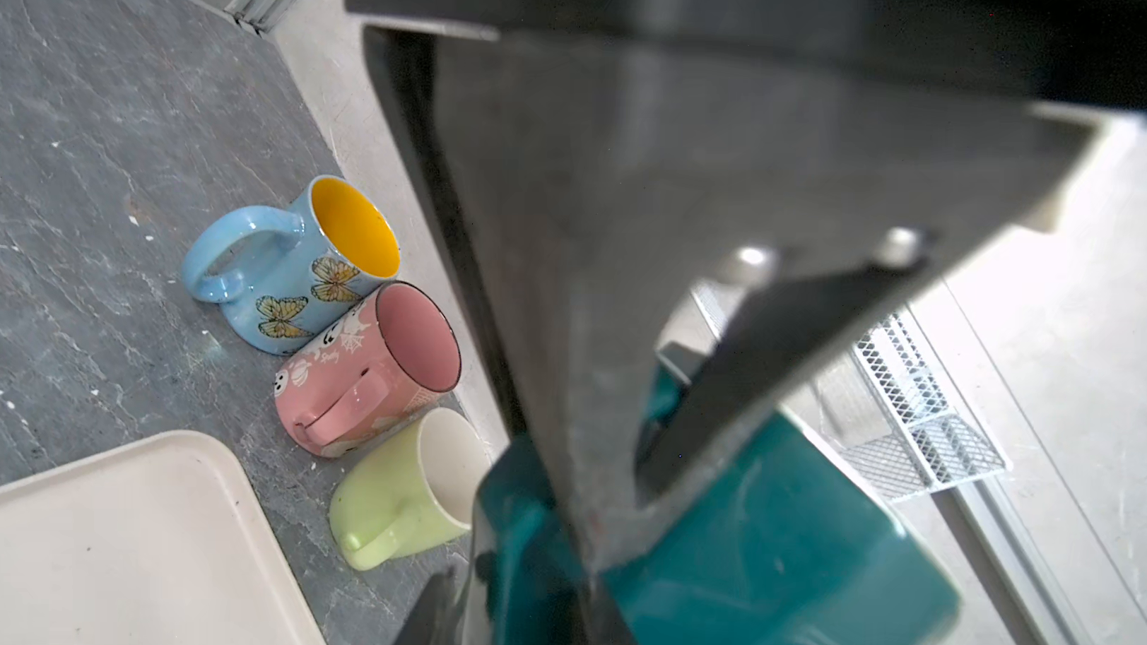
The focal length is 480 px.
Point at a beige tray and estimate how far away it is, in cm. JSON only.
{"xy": [87, 606], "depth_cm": 22.0}
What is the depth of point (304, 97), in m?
0.629
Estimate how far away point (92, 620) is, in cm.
21.9
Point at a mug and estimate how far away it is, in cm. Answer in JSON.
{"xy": [323, 249], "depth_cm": 31.2}
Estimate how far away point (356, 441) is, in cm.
35.2
